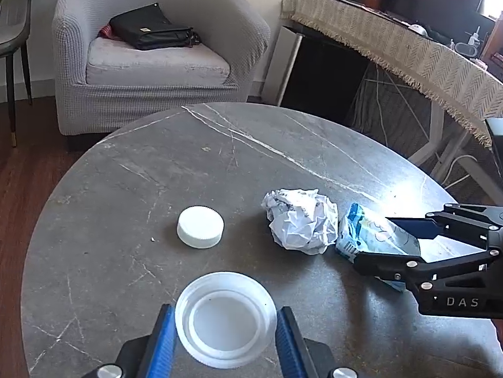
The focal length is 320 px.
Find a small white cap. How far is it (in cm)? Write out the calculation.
Position in the image: (200, 226)
Endpoints: (177, 222), (222, 232)
Apparent size = √((222 − 177)² + (232 − 222)²) = 46 px
Actual size ≈ 3.0 cm
Distance = focal length × actual size / apparent size = 320 × 3.0 / 46 = 20.9 cm
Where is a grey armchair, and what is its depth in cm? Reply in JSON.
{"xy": [106, 85], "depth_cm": 85.4}
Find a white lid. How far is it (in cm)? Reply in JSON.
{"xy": [223, 315], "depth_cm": 12.6}
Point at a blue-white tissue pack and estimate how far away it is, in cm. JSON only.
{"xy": [366, 231], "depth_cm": 23.2}
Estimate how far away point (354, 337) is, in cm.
18.5
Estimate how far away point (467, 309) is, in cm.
13.9
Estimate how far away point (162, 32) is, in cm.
96.6
